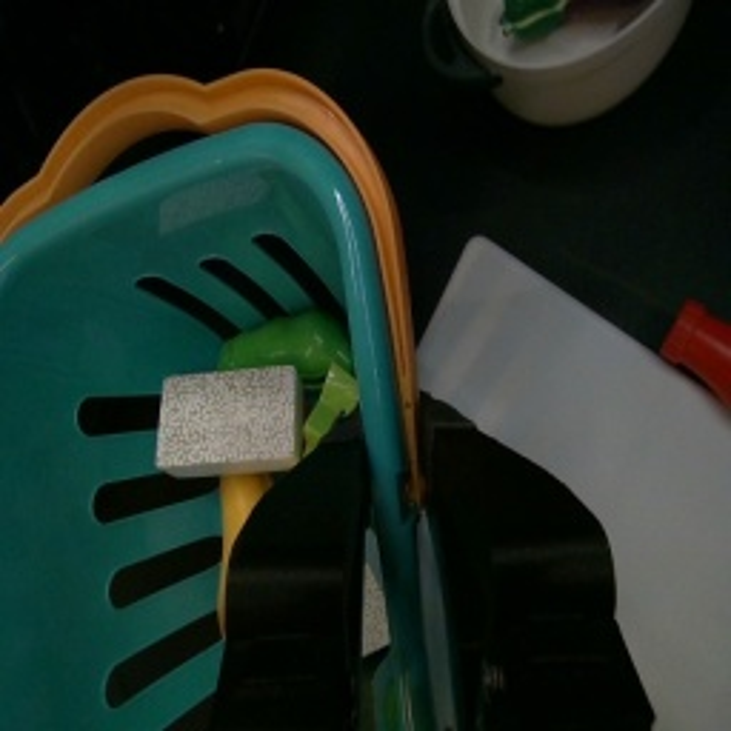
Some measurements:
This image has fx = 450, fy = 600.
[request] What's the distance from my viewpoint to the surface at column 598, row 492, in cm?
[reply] About 20.4 cm
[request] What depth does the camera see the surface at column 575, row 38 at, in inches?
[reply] About 8.9 in
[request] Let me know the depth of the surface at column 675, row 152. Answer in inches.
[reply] About 8.2 in
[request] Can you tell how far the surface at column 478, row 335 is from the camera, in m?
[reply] About 0.241 m
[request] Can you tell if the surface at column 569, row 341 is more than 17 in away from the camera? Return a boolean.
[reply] False
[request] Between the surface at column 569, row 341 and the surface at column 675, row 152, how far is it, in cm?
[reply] About 8.1 cm
